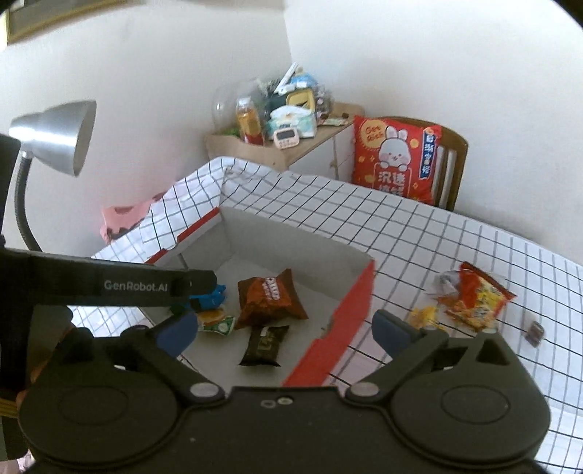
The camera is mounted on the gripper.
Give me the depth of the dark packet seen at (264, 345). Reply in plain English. Estimated at 32.7 centimeters.
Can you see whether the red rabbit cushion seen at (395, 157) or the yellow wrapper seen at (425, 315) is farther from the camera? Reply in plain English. It would be the red rabbit cushion.
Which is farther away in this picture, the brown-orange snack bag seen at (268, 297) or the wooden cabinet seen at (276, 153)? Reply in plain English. The wooden cabinet is more distant.
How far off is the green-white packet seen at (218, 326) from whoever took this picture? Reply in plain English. I'd say 35.6 centimeters.
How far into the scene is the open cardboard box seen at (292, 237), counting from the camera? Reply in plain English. Estimated at 38.1 centimeters.
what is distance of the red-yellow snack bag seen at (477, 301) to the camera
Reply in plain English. The camera is 28.3 centimeters from the red-yellow snack bag seen at (477, 301).
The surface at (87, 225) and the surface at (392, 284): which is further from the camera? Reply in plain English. That's the surface at (87, 225).
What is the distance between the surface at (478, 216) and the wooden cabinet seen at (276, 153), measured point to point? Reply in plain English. I get 94.0 centimeters.
